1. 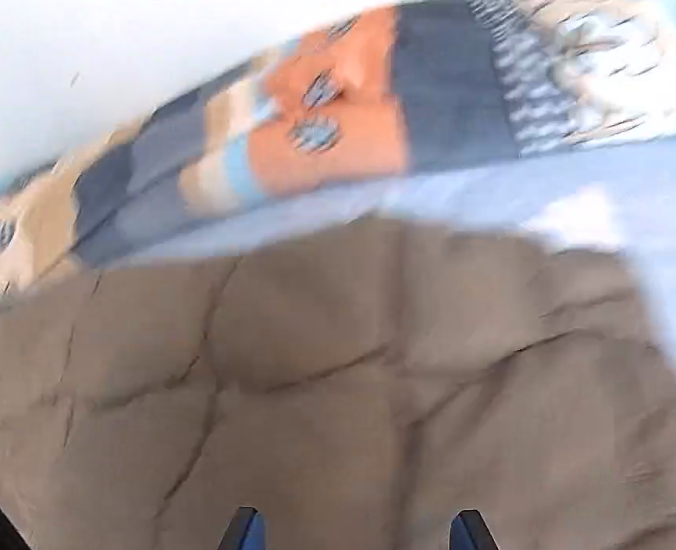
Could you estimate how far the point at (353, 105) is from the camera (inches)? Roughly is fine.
approx. 20 inches
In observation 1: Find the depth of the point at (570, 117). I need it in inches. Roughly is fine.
approx. 18 inches
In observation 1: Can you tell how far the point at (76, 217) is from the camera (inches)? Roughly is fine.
approx. 24 inches
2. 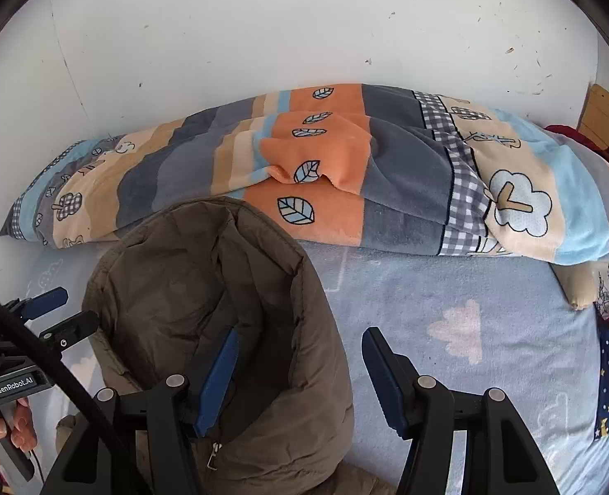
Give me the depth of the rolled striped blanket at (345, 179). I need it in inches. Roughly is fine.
approx. 13 inches
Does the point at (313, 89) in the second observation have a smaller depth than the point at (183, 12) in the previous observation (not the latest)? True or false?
true
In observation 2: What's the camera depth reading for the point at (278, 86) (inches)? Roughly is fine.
approx. 25 inches
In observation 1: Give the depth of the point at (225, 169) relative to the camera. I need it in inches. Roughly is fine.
approx. 22 inches
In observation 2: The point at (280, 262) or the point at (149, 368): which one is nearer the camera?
the point at (280, 262)
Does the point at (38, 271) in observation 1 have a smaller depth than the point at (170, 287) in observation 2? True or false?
false
